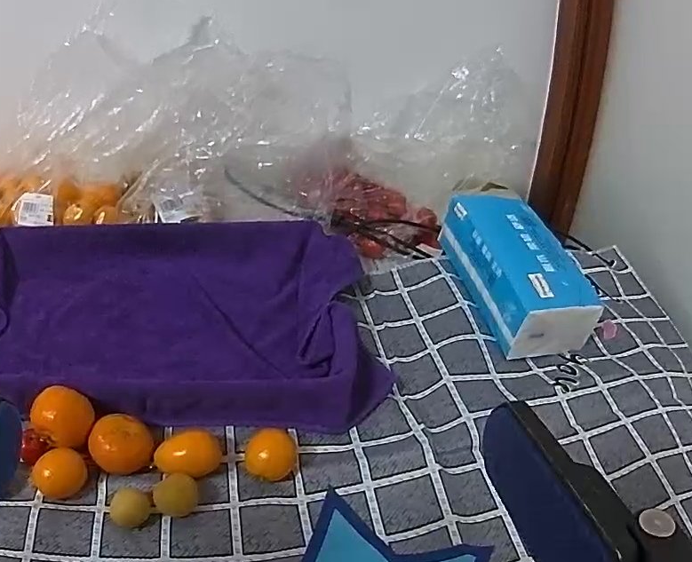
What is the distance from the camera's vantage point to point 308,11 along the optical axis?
559 millimetres

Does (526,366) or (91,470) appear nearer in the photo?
(91,470)

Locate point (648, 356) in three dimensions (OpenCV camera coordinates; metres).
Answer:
(0.283, 0.072, 0.450)

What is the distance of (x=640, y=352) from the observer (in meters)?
0.455

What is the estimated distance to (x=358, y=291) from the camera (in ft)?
1.619

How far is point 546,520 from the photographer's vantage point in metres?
0.086

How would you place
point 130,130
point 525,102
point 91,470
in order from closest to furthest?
point 91,470, point 130,130, point 525,102

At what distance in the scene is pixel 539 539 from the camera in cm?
8.7

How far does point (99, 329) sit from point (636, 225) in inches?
23.21

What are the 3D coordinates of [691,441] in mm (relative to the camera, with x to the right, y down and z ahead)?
(286, 132, 368)

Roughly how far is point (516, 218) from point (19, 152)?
1.681 feet

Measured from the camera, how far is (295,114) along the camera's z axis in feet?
1.544

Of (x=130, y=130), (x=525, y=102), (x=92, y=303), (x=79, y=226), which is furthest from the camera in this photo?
(x=525, y=102)

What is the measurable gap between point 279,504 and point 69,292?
279mm

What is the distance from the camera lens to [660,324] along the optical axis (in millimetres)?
501

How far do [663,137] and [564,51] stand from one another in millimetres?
179

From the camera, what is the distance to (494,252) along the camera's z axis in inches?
17.55

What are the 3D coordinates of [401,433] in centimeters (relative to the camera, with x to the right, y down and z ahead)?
(4.0, 10.4, 36.5)

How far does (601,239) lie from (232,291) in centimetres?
48.0

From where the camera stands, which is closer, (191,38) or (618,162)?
(191,38)

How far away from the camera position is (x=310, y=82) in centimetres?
45.6

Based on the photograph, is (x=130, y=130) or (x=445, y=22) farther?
(x=445, y=22)

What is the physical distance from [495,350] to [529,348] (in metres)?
0.029
